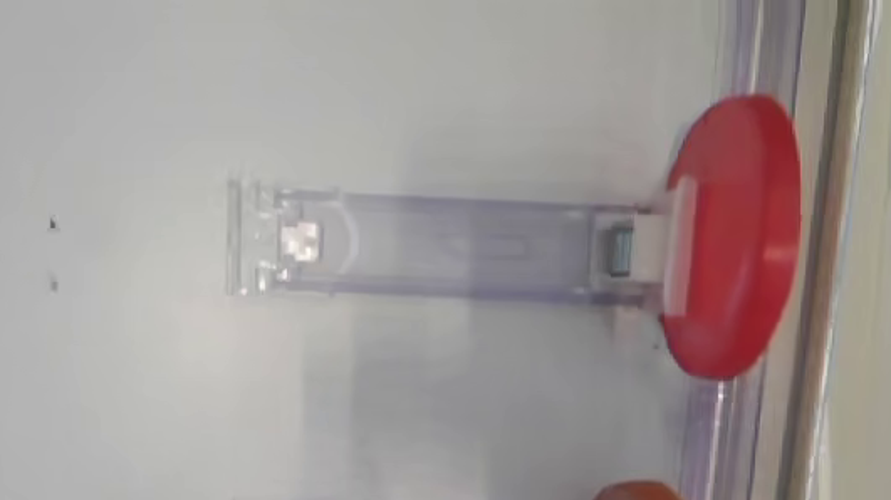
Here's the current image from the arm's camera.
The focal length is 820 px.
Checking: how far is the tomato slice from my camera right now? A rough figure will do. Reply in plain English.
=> 9 in, roughly.
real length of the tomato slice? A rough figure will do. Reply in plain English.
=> It comes to about 3 in.
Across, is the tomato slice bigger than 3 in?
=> no
